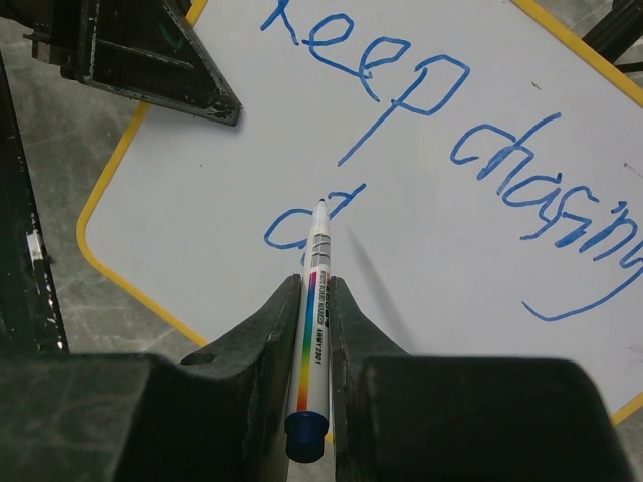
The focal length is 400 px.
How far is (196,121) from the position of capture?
0.776 ft

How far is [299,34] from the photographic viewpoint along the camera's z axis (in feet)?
0.708

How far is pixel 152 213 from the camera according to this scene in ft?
0.832

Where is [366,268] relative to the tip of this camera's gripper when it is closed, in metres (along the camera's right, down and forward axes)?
(0.028, 0.000, 0.095)

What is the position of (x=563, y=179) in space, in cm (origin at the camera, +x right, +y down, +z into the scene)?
(12.9, -3.3, 21.6)

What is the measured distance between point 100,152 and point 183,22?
219mm

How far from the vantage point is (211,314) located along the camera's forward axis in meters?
0.264

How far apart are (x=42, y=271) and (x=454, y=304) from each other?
343 millimetres

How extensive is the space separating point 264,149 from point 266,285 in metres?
0.086

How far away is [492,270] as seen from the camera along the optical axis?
0.234m

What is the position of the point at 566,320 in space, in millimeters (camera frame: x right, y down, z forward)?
(142, 49, 235)

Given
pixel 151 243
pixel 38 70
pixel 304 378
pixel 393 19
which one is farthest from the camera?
pixel 38 70

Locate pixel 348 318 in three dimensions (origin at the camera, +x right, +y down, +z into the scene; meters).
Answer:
(0.005, 0.021, 0.105)

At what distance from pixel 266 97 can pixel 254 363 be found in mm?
187

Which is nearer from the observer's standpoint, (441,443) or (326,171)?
(441,443)

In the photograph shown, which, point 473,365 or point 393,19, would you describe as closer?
point 473,365

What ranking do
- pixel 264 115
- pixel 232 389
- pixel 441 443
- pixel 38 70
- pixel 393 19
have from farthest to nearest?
pixel 38 70
pixel 264 115
pixel 393 19
pixel 232 389
pixel 441 443

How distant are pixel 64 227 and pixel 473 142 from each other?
350 mm

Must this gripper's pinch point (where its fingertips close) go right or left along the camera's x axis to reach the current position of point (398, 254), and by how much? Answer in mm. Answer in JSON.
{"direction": "right", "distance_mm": 47}

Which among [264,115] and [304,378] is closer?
[304,378]

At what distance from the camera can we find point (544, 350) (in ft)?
0.790

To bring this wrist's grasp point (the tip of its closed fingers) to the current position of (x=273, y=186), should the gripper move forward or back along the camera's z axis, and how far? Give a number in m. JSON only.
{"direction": "forward", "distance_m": 0.091}

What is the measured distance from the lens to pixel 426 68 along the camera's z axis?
0.211 meters

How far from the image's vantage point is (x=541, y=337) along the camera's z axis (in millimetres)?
239

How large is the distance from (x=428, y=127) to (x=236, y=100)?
0.110m

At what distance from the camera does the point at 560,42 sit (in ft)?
0.649

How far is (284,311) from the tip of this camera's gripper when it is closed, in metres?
0.039
